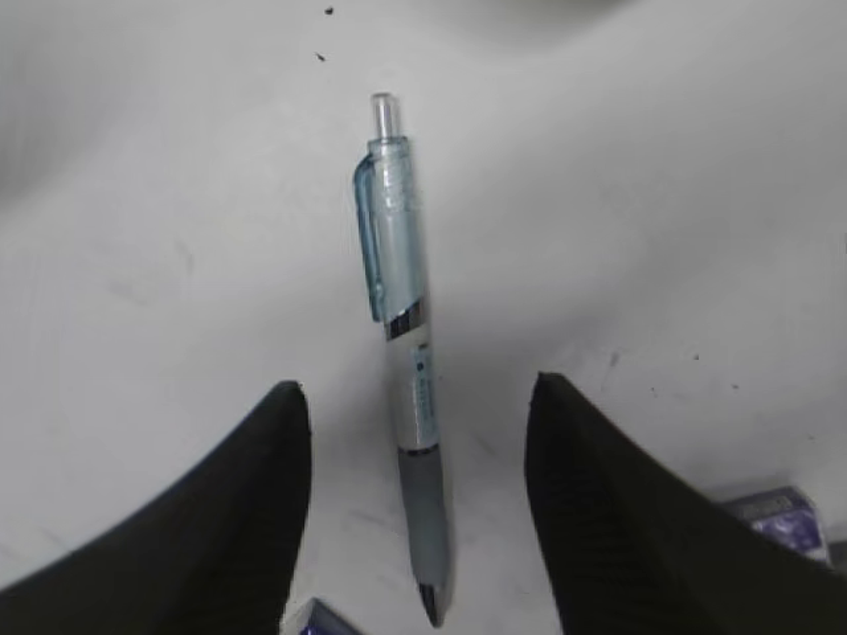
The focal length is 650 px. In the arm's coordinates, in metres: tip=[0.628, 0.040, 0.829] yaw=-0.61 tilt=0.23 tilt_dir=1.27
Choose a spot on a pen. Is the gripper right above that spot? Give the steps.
Pen: at (404, 344)
Spot straight below the gripper: (429, 359)
Offset right in the picture ≈ -0.006 m
Offset up in the picture ≈ 0.004 m
Picture right, in the arm's axes = (cos(yaw), sin(yaw)) = (cos(-0.61), sin(-0.61)) = (0.820, -0.573)
Picture up, in the arm's axes = (-sin(yaw), cos(yaw)) = (0.573, 0.820)
Move = offset right · picture right + offset up · picture up = -0.006 · (0.820, -0.573) + 0.004 · (0.573, 0.820) = (-0.003, 0.007) m
New position = tip + move = (0.628, 0.040) + (-0.003, 0.007) = (0.625, 0.047) m
Length of the move = √((-0.003)² + 0.007²) = 0.008 m
Lined up (within 0.02 m)? 0.008 < 0.02, so yes
